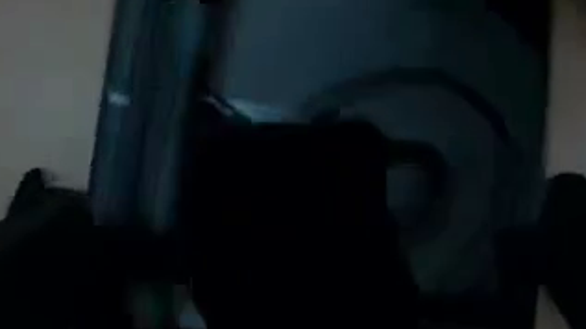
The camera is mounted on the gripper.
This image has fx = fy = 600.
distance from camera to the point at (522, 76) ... 10.5 cm
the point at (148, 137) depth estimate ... 10.0 cm
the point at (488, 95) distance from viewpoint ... 10.5 cm
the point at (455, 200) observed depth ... 10.5 cm
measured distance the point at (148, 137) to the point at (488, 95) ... 5.9 cm
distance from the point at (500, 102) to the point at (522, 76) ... 0.6 cm
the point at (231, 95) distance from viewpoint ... 10.1 cm
